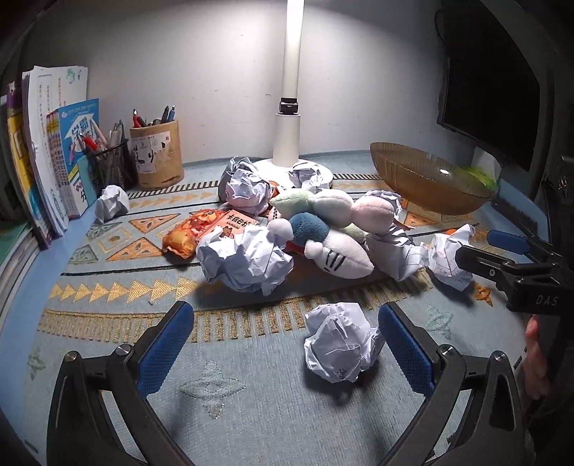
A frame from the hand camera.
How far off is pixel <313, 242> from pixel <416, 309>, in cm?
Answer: 12.0 centimetres.
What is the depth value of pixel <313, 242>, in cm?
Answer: 17.5 centimetres.
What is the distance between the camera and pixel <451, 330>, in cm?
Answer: 15.1 centimetres.
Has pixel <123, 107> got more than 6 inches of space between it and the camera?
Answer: Yep.
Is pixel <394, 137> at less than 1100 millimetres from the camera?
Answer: Yep.
